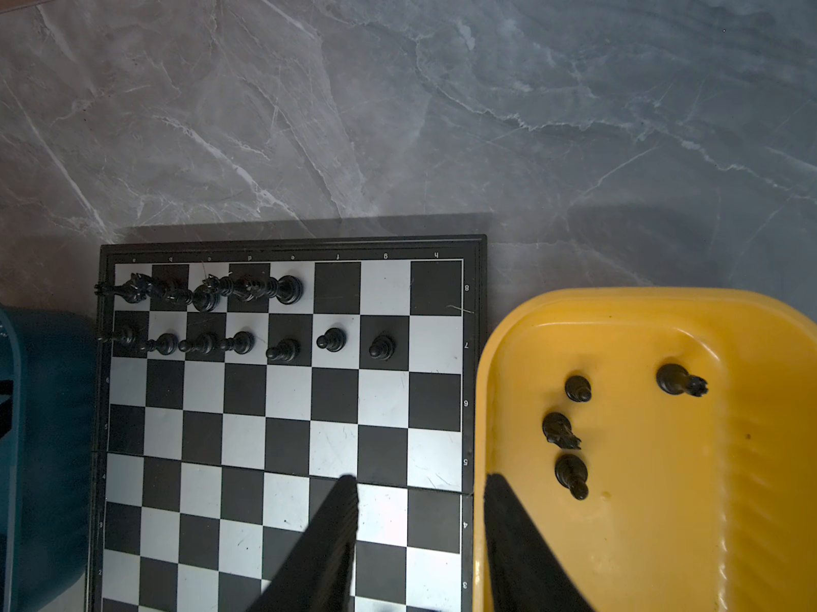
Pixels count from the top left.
* **the board at pixel (229, 438) offset left or right of the jaws:** 14.0 cm left
* **end effector lateral offset to the yellow tray at pixel (715, 519):** 18.2 cm right
* **fingertip approach offset of the yellow tray at pixel (715, 519):** 6.6 cm
